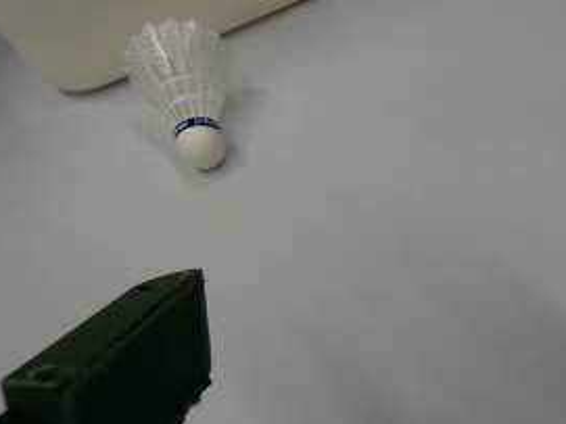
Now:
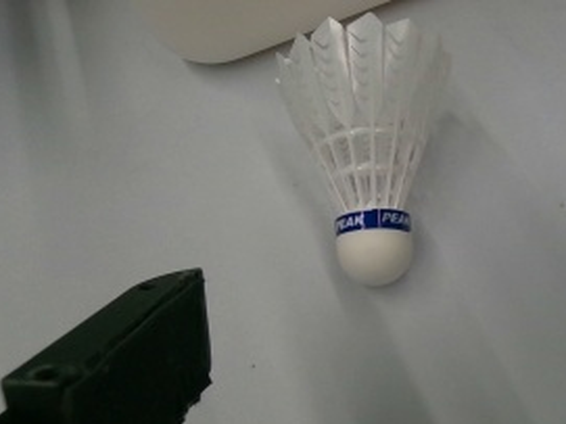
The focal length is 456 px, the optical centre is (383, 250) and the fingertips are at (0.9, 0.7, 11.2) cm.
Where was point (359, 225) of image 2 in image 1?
[185, 127]
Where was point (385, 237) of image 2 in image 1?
[201, 130]
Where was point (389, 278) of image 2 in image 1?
[212, 162]
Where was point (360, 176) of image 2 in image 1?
[181, 103]
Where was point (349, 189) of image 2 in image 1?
[177, 112]
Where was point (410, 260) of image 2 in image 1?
[222, 146]
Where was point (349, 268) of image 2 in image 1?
[185, 155]
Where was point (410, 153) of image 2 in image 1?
[211, 89]
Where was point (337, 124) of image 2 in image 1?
[163, 77]
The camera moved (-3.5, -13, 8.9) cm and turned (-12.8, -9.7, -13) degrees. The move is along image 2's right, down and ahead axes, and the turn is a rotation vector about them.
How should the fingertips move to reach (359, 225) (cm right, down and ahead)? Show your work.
Same point in image 1: (185, 127)
Lens distortion: small
With the camera's turn undone = (185, 127) rotated by (12.8, 9.7, 13) degrees = (301, -17)
Parallax in y = -17 - 225 = -242 px
Pixels from centre = -17 - 250 = -267 px
Depth = (focal length * move down - pixels from centre * move ahead) / parallax = (456 * (-13) - (-267) * 8.9) / (-242) = (-5928 - (-2376.3)) / (-242) = -3551.7 / (-242) = 14.7 cm
Right of the camera = (x - centre x) * depth / focal length = (359 - 383) * 14.7 / 456 = -0.8 cm
Down from the camera = (y - centre y) * depth / focal length = (225 - 250) * 14.7 / 456 = -0.8 cm
Offset = (right, down, depth) - fingertips = (-0.8, -0.8, 14.7) - (0.9, 0.7, 11.2) = (-1.7, -1.5, 3.5) cm
Is that point where the fingertips would close? no
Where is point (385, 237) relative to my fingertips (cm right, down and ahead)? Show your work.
Same point in image 1: (201, 130)
Lens distortion: small
With the camera's turn undone = (201, 130) rotated by (12.8, 9.7, 13) degrees = (317, -11)
Parallax in y = -11 - 237 = -248 px
Pixels from centre = -11 - 250 = -261 px
Depth = (focal length * move down - pixels from centre * move ahead) / parallax = (456 * (-13) - (-261) * 8.9) / (-248) = (-5928 - (-2322.9)) / (-248) = -3605.1 / (-248) = 14.5 cm
Right of the camera = (x - centre x) * depth / focal length = (385 - 383) * 14.5 / 456 = 0.1 cm
Down from the camera = (y - centre y) * depth / focal length = (237 - 250) * 14.5 / 456 = -0.4 cm
Offset = (right, down, depth) - fingertips = (0.1, -0.4, 14.5) - (0.9, 0.7, 11.2) = (-0.8, -1.1, 3.3) cm
Is that point where the fingertips would close? no
